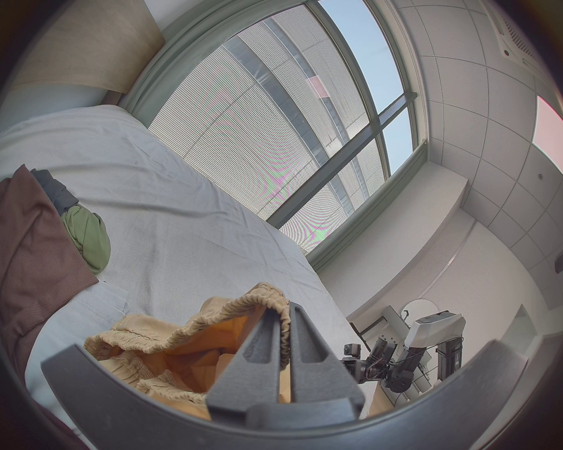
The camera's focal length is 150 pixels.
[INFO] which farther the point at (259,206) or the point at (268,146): The point at (259,206).
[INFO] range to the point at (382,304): 1.97 m.
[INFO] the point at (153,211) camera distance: 0.36 m.
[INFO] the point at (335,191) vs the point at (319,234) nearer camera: The point at (335,191).
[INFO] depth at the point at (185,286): 0.30 m.
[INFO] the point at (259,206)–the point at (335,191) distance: 0.88 m.
